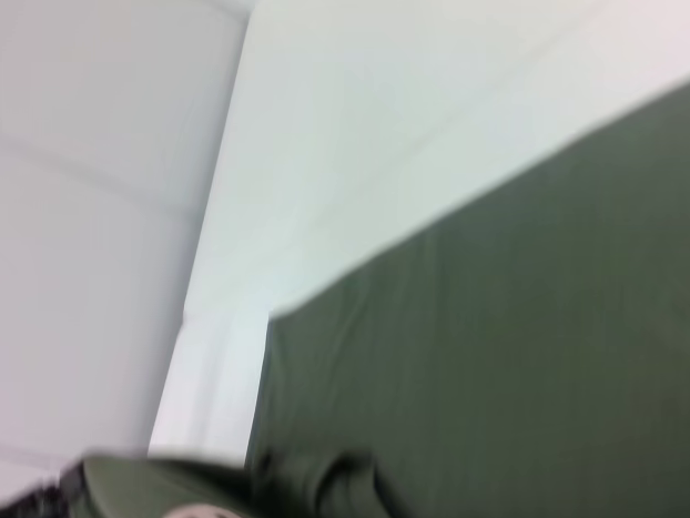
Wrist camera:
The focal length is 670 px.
Which is farther away in this picture, the shirt at x=500, y=356 or the surface at x=165, y=117?
surface at x=165, y=117
Which is farther away in this picture, the surface at x=651, y=219 or the surface at x=8, y=143?
surface at x=8, y=143
Which is farther away in this picture, the surface at x=200, y=182 or the surface at x=505, y=242?
surface at x=200, y=182
Give me the depth of the surface at x=261, y=68. I need it in cm. Leave out the unit.
102
From this vantage point, how far off is the surface at x=120, y=163, in cm? Leave out the unit.
102
Determine the distance from the surface at x=120, y=163 to the shirt at x=500, y=356. I need it in cm. Leave out the unit.
80
What's the spatial distance between the surface at x=165, y=117 and the surface at x=8, y=143, in cm? Leave out the unit.
23
What distance is there between the surface at x=505, y=242 and the surface at x=651, y=219, in cm? Leave out the unit.
10
